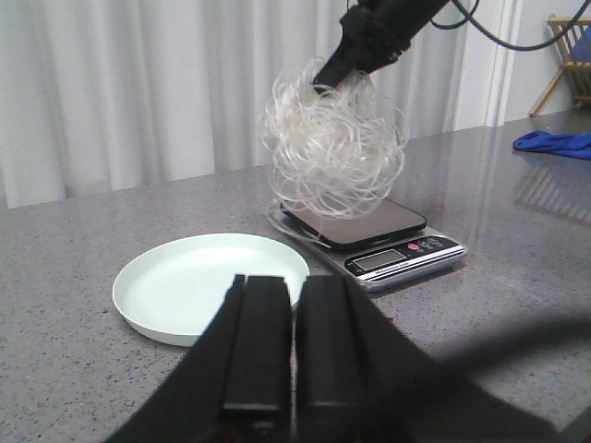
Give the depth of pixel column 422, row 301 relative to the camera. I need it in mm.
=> 434
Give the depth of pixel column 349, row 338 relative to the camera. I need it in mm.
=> 88
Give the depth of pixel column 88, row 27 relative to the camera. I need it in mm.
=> 662
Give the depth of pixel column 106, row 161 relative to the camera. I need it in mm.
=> 736
